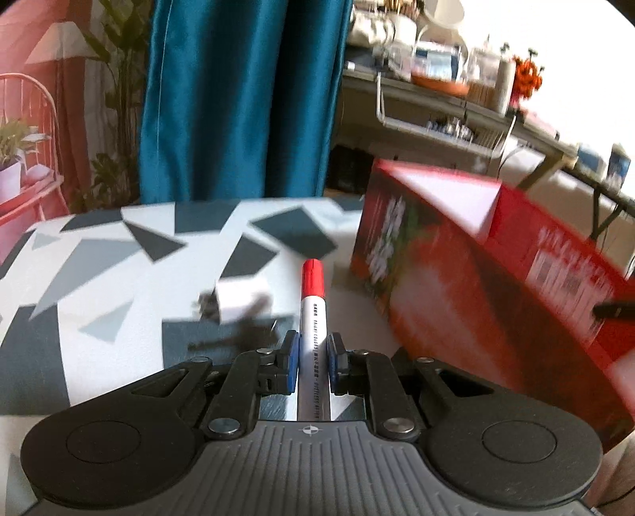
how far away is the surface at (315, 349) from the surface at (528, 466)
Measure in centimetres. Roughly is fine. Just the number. 10
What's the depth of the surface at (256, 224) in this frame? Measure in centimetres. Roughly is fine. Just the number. 40
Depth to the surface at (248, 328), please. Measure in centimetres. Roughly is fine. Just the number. 24
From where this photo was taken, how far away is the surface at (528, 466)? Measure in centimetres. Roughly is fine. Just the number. 4
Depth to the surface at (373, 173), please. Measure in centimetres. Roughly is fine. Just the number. 28
